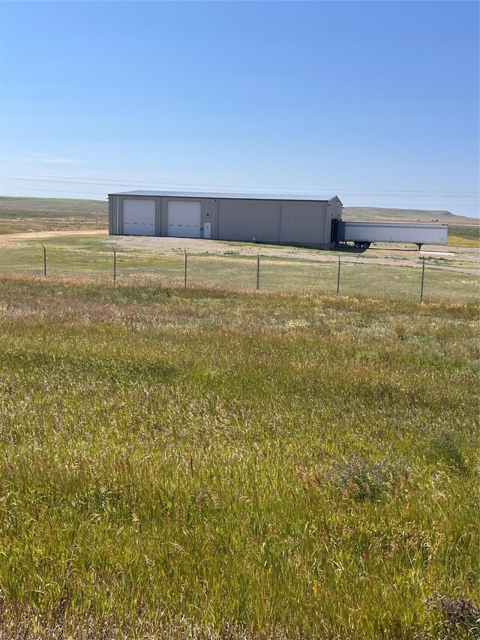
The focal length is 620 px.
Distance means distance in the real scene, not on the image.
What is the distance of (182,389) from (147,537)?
15.0 feet

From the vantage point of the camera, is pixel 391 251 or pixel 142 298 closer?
pixel 142 298

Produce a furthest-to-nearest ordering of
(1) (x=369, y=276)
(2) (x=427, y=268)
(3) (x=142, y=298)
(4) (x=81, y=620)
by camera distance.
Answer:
(2) (x=427, y=268) > (1) (x=369, y=276) > (3) (x=142, y=298) > (4) (x=81, y=620)

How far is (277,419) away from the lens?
7387mm

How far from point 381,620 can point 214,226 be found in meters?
72.2

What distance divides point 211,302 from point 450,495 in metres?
16.4

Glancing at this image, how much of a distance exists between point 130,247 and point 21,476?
52.9 m

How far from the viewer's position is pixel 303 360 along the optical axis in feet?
36.6

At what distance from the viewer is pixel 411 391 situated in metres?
9.12

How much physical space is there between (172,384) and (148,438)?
2.58 m

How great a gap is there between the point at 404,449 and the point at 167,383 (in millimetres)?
3859

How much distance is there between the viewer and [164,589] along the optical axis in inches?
142

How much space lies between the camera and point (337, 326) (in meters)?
16.7

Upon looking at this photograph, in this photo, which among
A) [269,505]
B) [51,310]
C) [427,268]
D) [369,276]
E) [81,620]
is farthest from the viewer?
[427,268]

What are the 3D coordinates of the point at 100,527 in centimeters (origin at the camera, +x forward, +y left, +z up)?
(427, 96, -142)

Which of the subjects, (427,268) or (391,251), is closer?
(427,268)

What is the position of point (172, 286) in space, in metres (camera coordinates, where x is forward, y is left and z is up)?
(24.66, 2.67, 1.31)

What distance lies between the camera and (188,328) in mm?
14898

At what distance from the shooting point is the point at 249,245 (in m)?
66.8

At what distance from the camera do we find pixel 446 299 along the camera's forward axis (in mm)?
26234

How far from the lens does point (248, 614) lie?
341 centimetres

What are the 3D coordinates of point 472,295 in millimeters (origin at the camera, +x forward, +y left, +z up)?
(30438, -11395, 1215)
